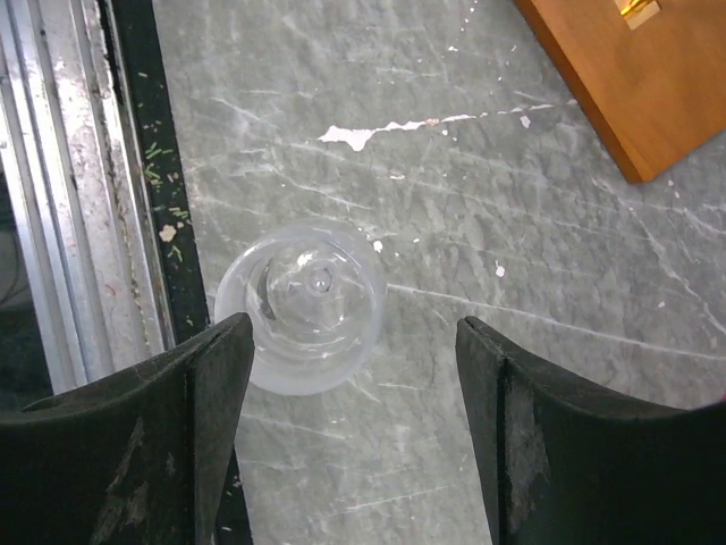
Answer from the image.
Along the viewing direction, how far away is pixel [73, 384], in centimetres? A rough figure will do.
Around 34 cm
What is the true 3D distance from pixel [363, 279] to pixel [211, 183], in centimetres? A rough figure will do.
Around 13 cm
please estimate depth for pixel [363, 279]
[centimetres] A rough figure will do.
Around 33 cm
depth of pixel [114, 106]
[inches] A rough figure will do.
Around 12 in
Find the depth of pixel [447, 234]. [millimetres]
Around 334 mm
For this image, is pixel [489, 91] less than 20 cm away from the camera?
No
